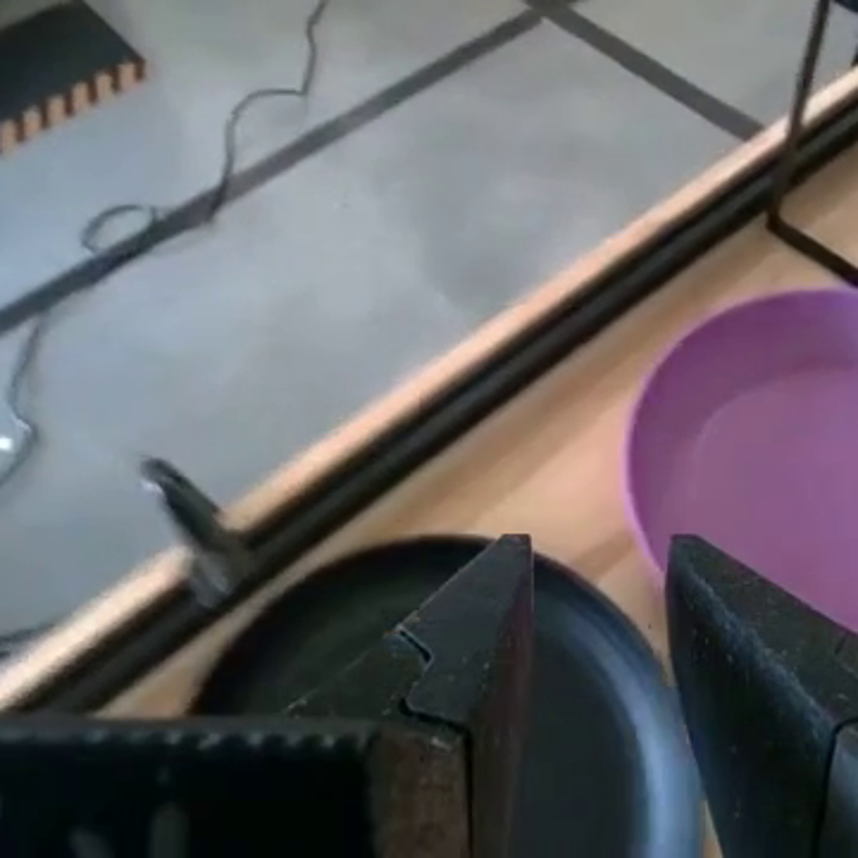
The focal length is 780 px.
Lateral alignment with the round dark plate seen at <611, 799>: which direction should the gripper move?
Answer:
right
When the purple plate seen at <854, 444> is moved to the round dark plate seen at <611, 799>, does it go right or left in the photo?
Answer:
left
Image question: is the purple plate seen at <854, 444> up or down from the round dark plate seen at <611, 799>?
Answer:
up
